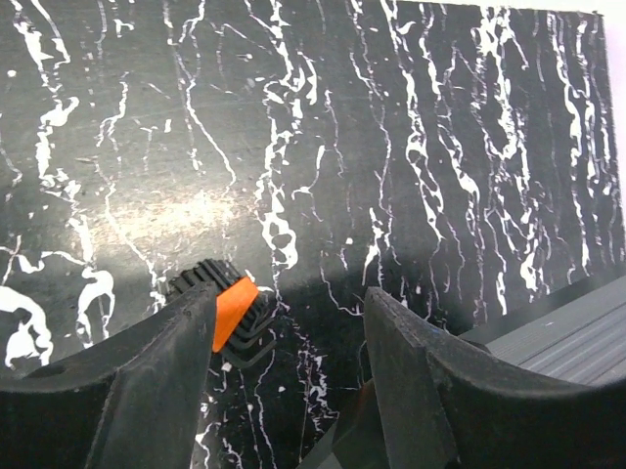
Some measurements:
Operator: From the camera's viewpoint, is the spot at (194, 224) closer in than the spot at (386, 91)?
Robot: Yes
Operator: how far away is the spot at (261, 393) from the camera in this shot
Robot: About 30.4 cm
Operator: If I'm looking through this camera, how far away is the spot at (253, 38)?
Robot: About 30.1 cm
Operator: depth of the spot at (42, 268)
Robot: About 23.0 cm
Operator: What's the distance between the spot at (42, 268) and the spot at (185, 224)?
Robot: About 8.6 cm
